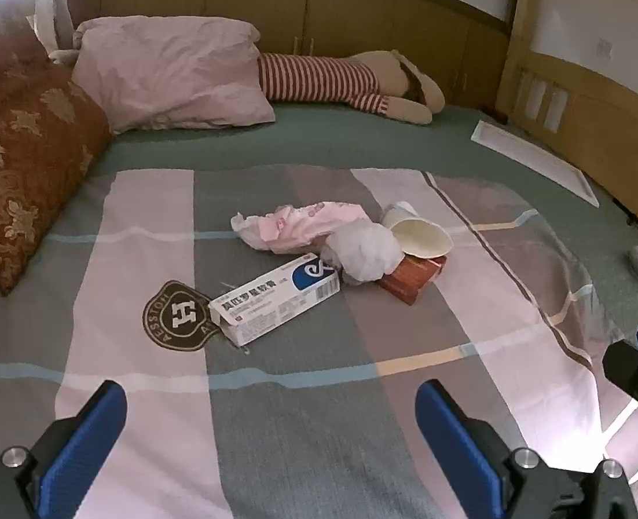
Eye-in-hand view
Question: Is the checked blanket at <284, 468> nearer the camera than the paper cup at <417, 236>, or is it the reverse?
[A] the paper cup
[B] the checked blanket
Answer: [B] the checked blanket

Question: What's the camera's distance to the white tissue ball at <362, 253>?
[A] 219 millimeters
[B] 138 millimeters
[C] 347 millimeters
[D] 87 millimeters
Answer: [C] 347 millimeters

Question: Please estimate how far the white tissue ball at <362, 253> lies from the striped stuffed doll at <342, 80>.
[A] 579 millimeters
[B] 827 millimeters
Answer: [B] 827 millimeters

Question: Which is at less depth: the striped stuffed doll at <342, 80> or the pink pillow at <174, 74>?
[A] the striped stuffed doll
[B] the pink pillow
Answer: [B] the pink pillow

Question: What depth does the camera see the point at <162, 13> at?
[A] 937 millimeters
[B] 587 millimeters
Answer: [A] 937 millimeters

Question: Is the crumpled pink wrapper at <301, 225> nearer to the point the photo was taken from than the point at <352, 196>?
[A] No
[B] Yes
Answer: [B] Yes

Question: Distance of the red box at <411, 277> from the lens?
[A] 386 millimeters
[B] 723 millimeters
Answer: [A] 386 millimeters

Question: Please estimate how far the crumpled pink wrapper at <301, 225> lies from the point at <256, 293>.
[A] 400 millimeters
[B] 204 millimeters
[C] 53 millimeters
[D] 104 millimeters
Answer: [D] 104 millimeters

